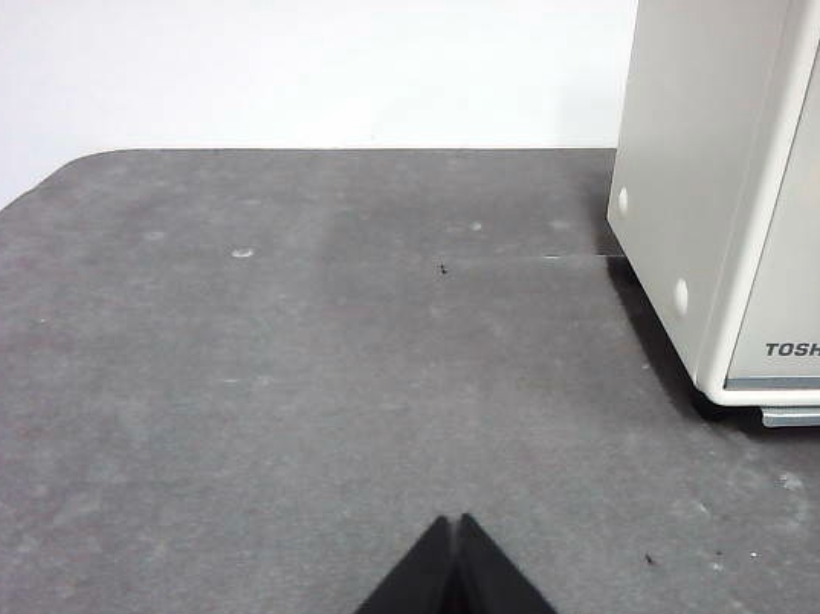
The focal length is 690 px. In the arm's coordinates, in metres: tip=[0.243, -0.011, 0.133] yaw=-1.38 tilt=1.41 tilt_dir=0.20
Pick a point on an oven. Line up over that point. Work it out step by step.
Oven: at (718, 185)
Going straight down, the gripper lands: below the picture
Error right in the picture ≈ 0.105 m
Error up in the picture ≈ 0.191 m
Picture right, in the arm's axes = (cos(yaw), sin(yaw)) = (cos(-1.38), sin(-1.38)) = (0.190, -0.982)
Picture up, in the arm's axes = (-sin(yaw), cos(yaw)) = (0.982, 0.190)
Move = error right · picture right + error up · picture up = 0.105 · (0.190, -0.982) + 0.191 · (0.982, 0.190) = (0.208, -0.067) m
New position = tip + move = (0.243, -0.011) + (0.208, -0.067) = (0.451, -0.078) m
Length of the move = √(0.208² + (-0.067)²) = 0.219 m
Lined up before moving (within 0.02 m)? 0.219 ≥ 0.02, so no
